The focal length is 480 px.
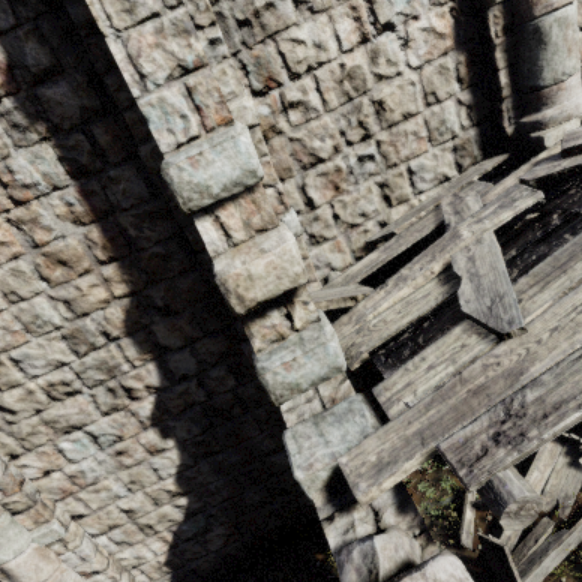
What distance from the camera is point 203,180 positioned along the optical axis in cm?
460

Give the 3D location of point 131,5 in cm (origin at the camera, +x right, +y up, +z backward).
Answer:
(-130, 233, -453)

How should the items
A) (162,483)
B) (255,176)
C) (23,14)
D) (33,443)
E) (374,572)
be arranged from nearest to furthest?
(374,572) → (255,176) → (23,14) → (33,443) → (162,483)

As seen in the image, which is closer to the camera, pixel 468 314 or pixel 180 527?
pixel 468 314

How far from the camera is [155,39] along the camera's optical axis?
4.61 m

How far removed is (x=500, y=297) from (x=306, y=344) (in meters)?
1.81

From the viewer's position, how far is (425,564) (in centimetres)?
270

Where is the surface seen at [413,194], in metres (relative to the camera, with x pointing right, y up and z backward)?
(1.69, 1.29, -6.67)

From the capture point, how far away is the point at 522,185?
5.29 metres

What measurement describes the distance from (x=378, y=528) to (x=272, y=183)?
4.12m

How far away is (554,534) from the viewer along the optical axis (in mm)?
5971

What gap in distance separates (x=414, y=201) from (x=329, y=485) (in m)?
4.27

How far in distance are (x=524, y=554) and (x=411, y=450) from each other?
4.21 m

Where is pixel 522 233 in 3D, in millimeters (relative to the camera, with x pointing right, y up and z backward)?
(2365, 575, -4797)

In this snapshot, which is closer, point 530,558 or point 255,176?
point 255,176

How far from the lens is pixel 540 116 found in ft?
19.7

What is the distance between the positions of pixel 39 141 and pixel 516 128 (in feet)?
18.6

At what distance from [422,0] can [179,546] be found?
343 inches

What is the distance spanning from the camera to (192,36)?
4681 mm

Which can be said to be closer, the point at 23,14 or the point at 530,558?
the point at 23,14

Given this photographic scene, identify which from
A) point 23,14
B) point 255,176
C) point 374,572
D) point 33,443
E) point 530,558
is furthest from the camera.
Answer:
point 33,443

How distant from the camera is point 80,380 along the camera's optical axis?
22.0 feet

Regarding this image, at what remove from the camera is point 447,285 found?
4797mm
